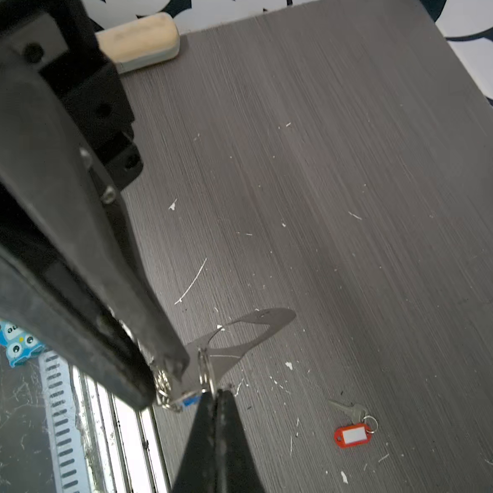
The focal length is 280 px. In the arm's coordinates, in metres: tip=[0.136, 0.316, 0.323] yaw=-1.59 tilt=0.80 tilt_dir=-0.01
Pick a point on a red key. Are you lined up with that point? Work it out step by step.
Red key: pixel (353, 434)
Where the gripper would land if lowered straight down: (215, 362)
Gap right in the picture ~ 0.180 m
Gap up in the picture ~ -0.083 m
Picture right, in the arm's axes = (cos(yaw), sin(yaw)) = (cos(-1.59), sin(-1.59)) = (-0.019, -1.000)
Picture up, in the arm's axes = (-sin(yaw), cos(yaw)) = (1.000, -0.019)
Move = gap right * picture right + gap up * picture up = 0.180 * (-0.019, -1.000) + (-0.083) * (1.000, -0.019) = (-0.086, -0.178) m
Goal = tip + move = (0.136, 0.316) + (-0.086, -0.178) = (0.050, 0.138) m
Length of the move = sqrt((-0.086)**2 + (-0.178)**2) = 0.198 m
Lined up (within 0.02 m)? 0.198 >= 0.02, so no
